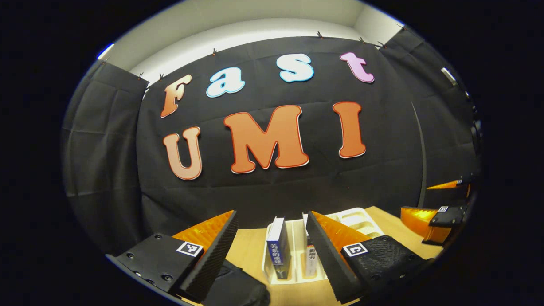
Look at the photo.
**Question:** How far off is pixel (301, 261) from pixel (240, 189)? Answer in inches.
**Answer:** roughly 19.8 in

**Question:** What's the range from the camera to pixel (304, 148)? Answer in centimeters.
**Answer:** roughly 65.6 cm

